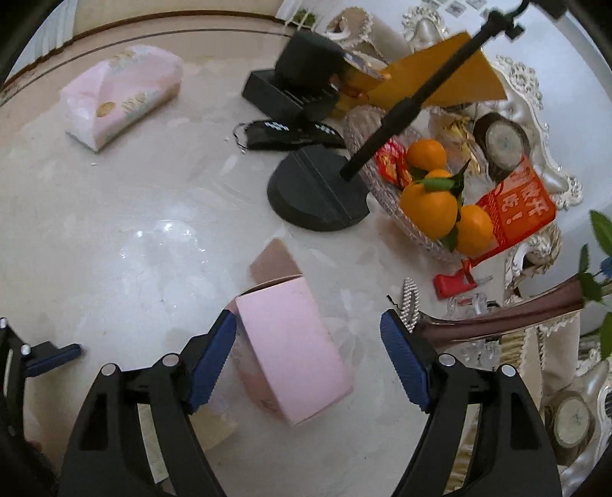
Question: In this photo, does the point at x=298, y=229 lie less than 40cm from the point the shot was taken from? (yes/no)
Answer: Yes

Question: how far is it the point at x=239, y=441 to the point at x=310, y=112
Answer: 35.7cm

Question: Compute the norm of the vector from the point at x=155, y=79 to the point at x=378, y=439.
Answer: 43.6cm

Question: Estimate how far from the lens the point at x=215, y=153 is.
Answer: 21.3cm

